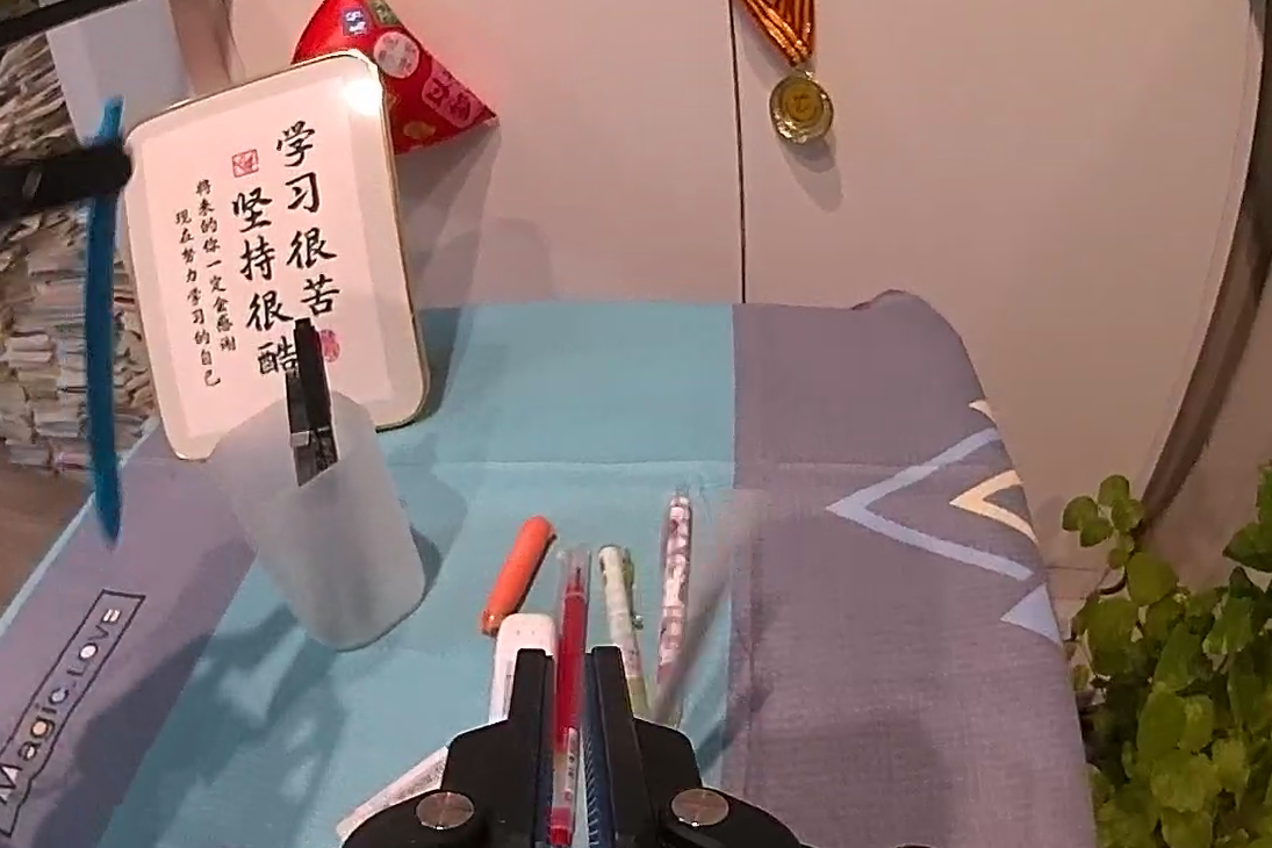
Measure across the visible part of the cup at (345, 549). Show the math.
Real span ≈ 11.3 cm
Edge pixels: (270, 407), (387, 629)
Span in pixels = √((387 - 270)² + (629 - 407)²) = 251 px
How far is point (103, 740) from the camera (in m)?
0.280
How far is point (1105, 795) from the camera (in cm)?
37.7
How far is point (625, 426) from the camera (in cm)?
40.9
